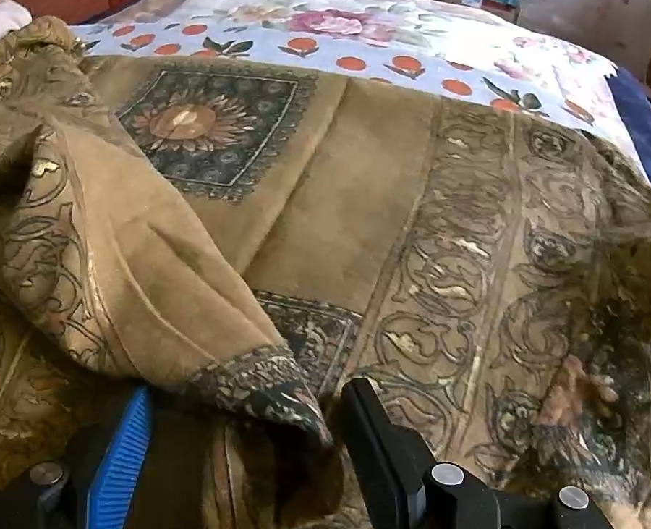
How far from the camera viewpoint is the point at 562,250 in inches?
6.57

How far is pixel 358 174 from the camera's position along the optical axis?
18.6 cm

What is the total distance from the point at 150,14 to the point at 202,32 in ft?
2.672

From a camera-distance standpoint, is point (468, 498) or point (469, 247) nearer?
point (468, 498)

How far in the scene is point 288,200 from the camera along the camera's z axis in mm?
173

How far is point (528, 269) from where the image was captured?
16.1 cm

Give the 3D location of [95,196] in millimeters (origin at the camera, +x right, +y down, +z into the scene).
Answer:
(-69, -21, 124)

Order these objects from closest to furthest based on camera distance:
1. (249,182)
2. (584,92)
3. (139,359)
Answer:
(139,359) < (249,182) < (584,92)

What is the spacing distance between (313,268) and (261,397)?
63 mm

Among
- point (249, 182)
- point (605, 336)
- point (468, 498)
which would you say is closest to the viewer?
point (468, 498)

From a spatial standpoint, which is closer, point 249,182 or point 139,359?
point 139,359

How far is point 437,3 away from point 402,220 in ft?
4.120

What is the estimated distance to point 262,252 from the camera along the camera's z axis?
156 mm

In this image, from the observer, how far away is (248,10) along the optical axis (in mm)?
1030

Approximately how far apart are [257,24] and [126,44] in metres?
0.745

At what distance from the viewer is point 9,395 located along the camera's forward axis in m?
0.113

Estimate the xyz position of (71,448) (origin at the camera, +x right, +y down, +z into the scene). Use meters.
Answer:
(-0.049, 0.037, 0.074)

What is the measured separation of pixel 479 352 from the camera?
139mm

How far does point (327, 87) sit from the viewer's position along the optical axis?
0.225 metres

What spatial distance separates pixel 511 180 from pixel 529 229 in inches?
1.16

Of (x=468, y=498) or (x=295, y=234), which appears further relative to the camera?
(x=295, y=234)

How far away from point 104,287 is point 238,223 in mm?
63

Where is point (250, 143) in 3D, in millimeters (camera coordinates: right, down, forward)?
(-32, -54, 196)
